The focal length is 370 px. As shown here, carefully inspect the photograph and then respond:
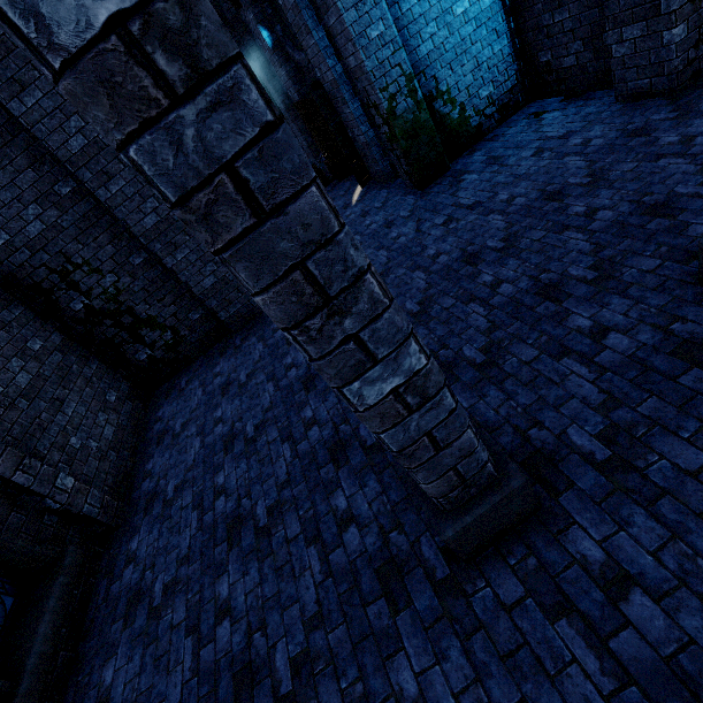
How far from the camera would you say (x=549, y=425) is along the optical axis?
315cm

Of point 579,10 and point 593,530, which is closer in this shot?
point 593,530

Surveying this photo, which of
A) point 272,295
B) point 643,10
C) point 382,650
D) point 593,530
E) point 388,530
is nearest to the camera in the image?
point 272,295

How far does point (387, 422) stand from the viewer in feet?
6.43

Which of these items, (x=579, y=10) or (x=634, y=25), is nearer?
(x=634, y=25)

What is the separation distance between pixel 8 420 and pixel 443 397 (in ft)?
20.3

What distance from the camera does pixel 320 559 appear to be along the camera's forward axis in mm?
3433

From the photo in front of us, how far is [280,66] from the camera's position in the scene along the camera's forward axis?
11.0m

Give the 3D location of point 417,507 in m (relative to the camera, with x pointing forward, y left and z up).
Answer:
(3.27, -0.58, -1.38)

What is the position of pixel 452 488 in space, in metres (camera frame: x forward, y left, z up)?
(2.43, -0.66, -0.90)

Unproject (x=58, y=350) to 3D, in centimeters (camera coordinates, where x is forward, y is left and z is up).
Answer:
(686, 548, 2)

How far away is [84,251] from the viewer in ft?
22.6

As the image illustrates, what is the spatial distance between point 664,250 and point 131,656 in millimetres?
6848

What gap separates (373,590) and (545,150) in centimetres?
728

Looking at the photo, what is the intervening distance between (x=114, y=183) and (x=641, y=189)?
7.93 metres

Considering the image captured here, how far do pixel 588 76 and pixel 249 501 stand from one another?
930 cm

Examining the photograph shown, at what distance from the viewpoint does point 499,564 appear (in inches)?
105

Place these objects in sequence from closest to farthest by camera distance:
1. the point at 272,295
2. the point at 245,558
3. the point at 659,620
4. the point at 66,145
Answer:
the point at 272,295 < the point at 659,620 < the point at 245,558 < the point at 66,145

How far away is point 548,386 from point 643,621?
5.82 feet

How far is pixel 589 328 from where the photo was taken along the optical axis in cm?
357

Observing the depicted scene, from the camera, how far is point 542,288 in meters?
4.25

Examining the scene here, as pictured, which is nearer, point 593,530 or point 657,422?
point 593,530

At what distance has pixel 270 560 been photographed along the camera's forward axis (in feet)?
12.2
